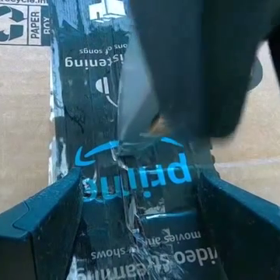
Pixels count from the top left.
fingertip offset to the black tape strip near [93, 116]:
left: 19 mm; up: 25 mm; forward: 23 mm
